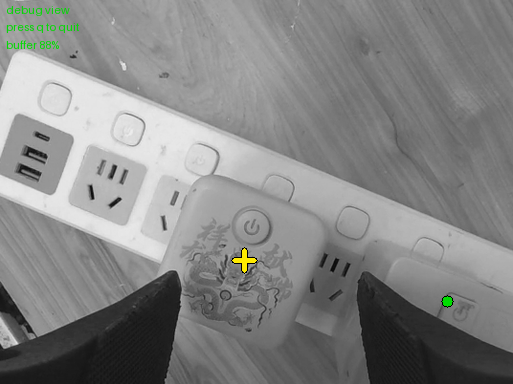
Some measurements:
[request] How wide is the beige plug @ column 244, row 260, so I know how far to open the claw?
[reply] I'd put it at 5.4cm.
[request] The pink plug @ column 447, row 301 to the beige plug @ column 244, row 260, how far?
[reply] Just about 7.7cm.
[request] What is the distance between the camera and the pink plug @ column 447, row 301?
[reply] I'd estimate 15.1cm.
